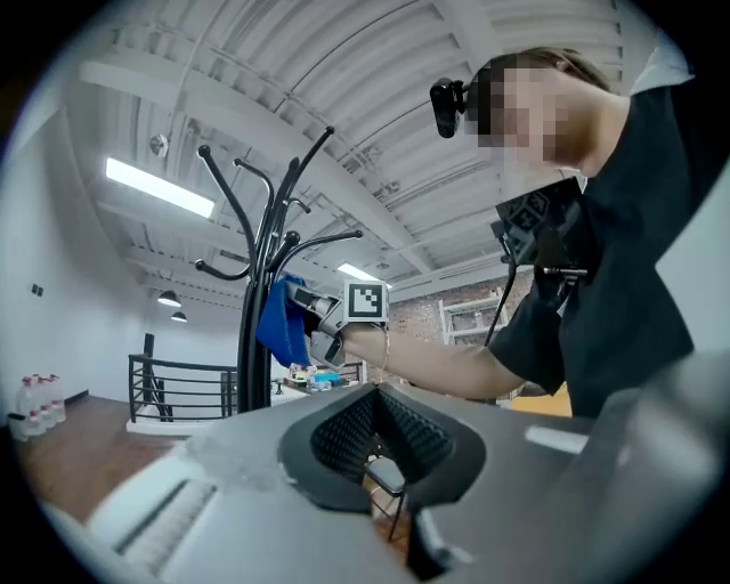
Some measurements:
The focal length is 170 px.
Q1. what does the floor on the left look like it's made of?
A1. it looks like brown wood or a wood-look material.

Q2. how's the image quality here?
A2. it's a fisheye shot with dark corners, fairly bright but a bit soft, and the person's face is pixelated.

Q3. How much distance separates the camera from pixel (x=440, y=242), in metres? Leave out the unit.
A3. 2.84

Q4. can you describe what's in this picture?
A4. a person in a dark t-shirt with a device strapped to their head holds a blue cloth against a black coat rack in a white-ceilinged room, seen past a gripper in the foreground.

